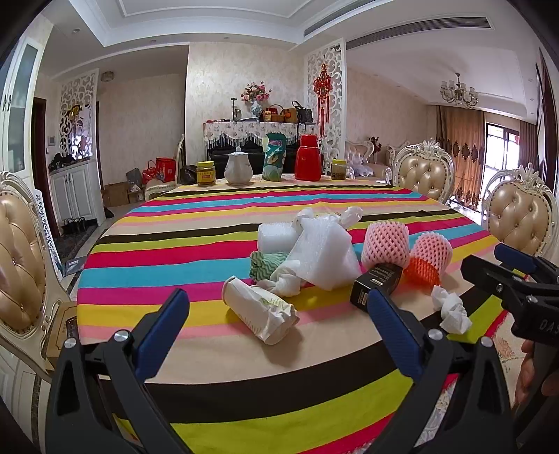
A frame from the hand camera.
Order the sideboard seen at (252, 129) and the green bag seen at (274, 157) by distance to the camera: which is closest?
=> In this photo, of the sideboard seen at (252, 129) and the green bag seen at (274, 157), the one closer to the camera is the green bag.
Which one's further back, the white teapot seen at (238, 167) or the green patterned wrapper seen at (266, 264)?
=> Between the white teapot seen at (238, 167) and the green patterned wrapper seen at (266, 264), the one lying at greater depth is the white teapot.
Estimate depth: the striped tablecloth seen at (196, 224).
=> The camera sees the striped tablecloth seen at (196, 224) at a depth of 55.2 cm.
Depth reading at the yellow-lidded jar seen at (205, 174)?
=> From the viewpoint of this photo, the yellow-lidded jar seen at (205, 174) is 96.0 cm away.
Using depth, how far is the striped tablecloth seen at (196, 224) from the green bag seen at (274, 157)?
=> A string stretched from the striped tablecloth seen at (196, 224) to the green bag seen at (274, 157) would measure 64.9 cm.
